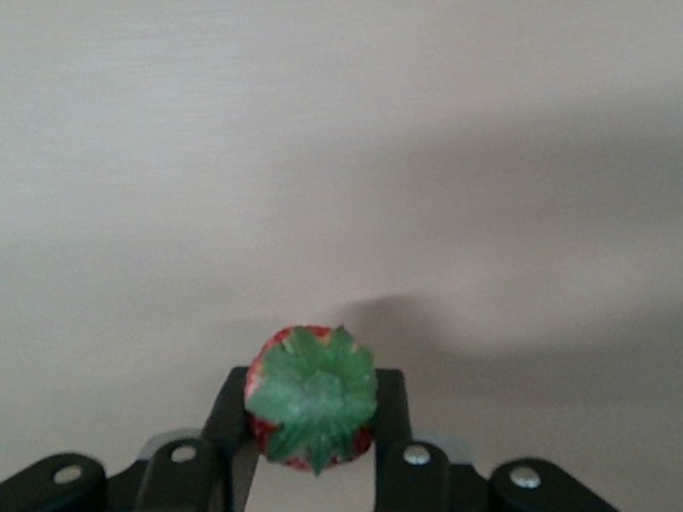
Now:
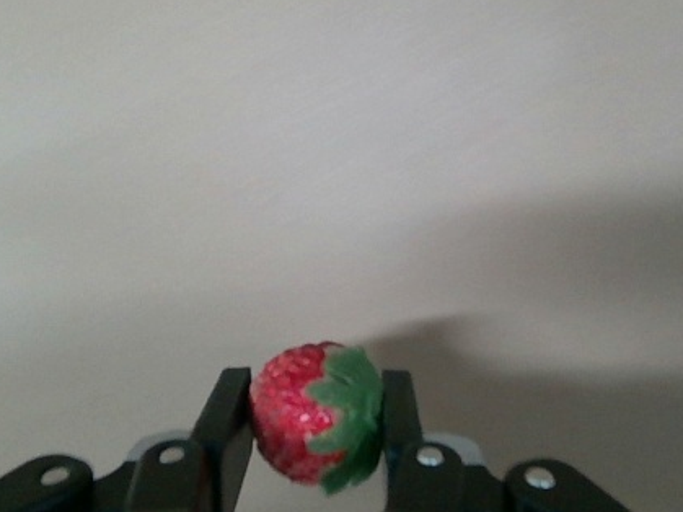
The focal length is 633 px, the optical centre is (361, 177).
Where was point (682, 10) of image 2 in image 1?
[30, 227]
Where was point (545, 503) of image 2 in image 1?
on the gripper
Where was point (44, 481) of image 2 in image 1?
on the gripper
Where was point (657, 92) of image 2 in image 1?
[16, 297]
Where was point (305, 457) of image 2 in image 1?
moved
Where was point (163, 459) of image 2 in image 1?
on the gripper
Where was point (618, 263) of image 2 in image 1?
out of view
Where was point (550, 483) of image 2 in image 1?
on the gripper
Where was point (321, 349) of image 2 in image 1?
moved
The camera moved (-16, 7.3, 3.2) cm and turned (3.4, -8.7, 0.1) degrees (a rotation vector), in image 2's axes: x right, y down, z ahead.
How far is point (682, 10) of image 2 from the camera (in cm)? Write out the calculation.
In image 1: (30, 227)
Lens distortion: small
Without the rotation = (30, 227) rotated by (-3.4, 8.7, -0.1) degrees = (143, 261)
Parallax in x = 143 − 682 = -539 px
Pixels from centre = 143 − 361 = -218 px
Depth = (focal length × move right − pixels from centre × move ahead) / parallax = (633 × (-16) − (-218) × 3.2) / (-539) = (-10128 − (-697.6)) / (-539) = -9430.4 / (-539) = 17.5 cm
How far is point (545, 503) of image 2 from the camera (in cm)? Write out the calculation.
In image 1: it moves with the camera, so can't triangulate
Estimated depth ≈ 10.2 cm
